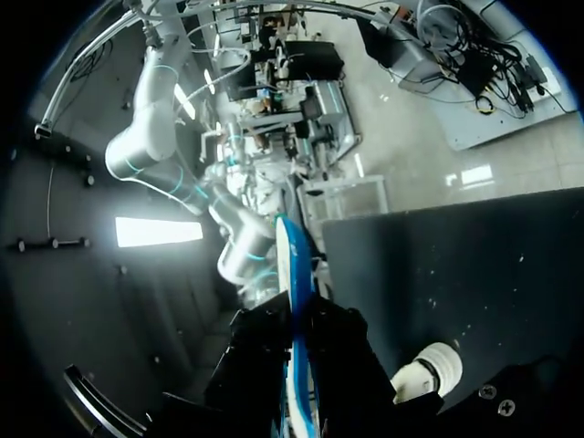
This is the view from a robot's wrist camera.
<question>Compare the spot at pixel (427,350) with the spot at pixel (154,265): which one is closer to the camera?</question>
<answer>The spot at pixel (427,350) is closer to the camera.</answer>
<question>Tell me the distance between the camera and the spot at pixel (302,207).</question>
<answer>Depth: 1.34 m.</answer>
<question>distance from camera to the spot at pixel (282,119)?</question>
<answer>Approximately 1.84 m.</answer>
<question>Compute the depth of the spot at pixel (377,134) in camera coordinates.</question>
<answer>It's roughly 1.31 m from the lens.</answer>
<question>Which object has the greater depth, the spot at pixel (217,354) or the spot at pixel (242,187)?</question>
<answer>the spot at pixel (217,354)</answer>
